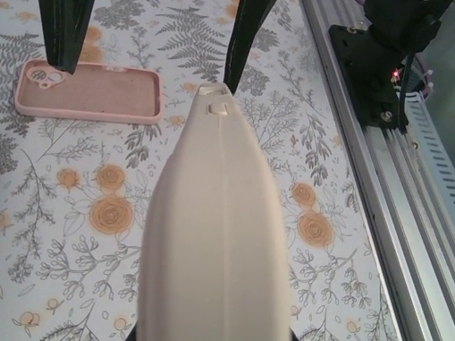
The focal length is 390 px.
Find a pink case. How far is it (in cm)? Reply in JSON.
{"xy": [108, 94], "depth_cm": 43.2}
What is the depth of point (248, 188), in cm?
6.9
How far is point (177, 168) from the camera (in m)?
0.072
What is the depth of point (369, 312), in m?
0.356
